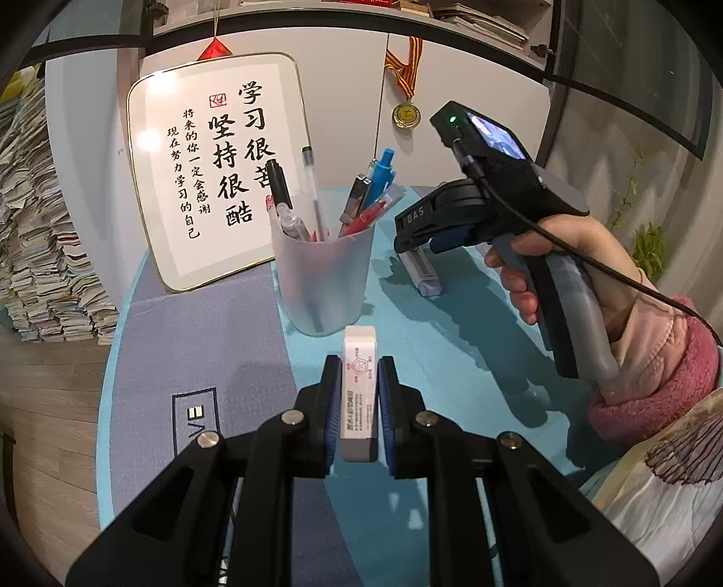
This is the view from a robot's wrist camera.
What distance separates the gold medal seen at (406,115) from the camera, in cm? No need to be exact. Measured from the camera, the gold medal seen at (406,115) is 52 centimetres away.
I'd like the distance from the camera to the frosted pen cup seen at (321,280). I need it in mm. The frosted pen cup seen at (321,280) sits 185 millimetres from the camera.
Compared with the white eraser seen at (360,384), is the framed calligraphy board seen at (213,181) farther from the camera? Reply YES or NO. YES
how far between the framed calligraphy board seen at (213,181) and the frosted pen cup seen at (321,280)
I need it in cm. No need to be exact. The frosted pen cup seen at (321,280) lies at a distance from the framed calligraphy board seen at (213,181) of about 16 centimetres.
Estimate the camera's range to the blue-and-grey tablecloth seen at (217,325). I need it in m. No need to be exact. The blue-and-grey tablecloth seen at (217,325) appears at a camera distance of 0.22 metres.
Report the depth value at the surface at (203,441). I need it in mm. Seen from the camera, the surface at (203,441) lies at a depth of 62 millimetres.
